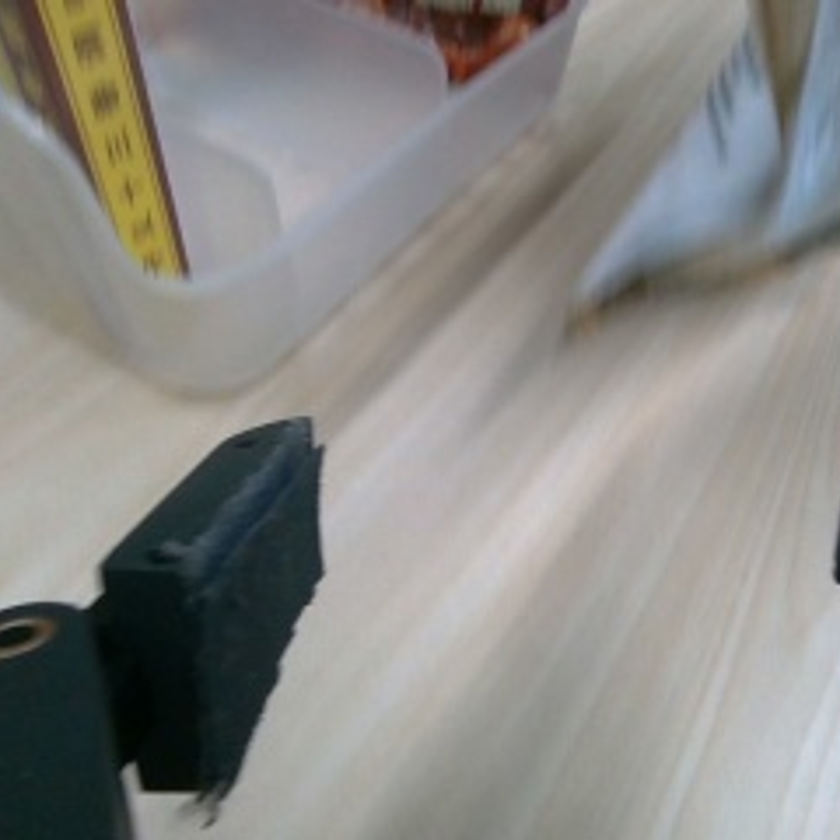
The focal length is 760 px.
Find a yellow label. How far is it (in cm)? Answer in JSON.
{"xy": [89, 57], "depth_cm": 15.5}
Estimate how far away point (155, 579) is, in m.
0.07
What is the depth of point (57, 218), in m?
0.16
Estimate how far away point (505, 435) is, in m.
0.22
